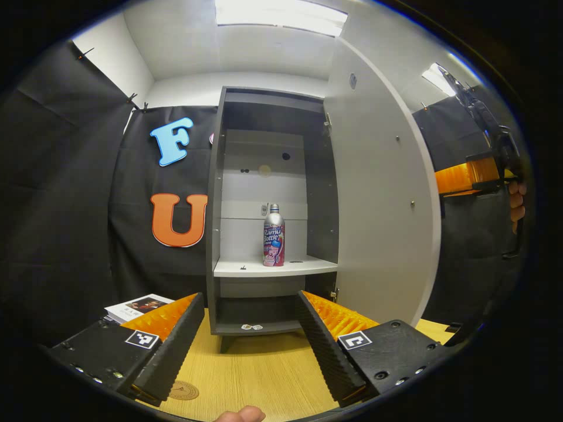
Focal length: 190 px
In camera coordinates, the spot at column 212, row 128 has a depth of 98.6 centimetres.
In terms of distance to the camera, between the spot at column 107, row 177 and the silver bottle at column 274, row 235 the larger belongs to the spot at column 107, row 177.
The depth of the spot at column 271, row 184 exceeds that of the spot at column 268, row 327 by 32.6 centimetres.
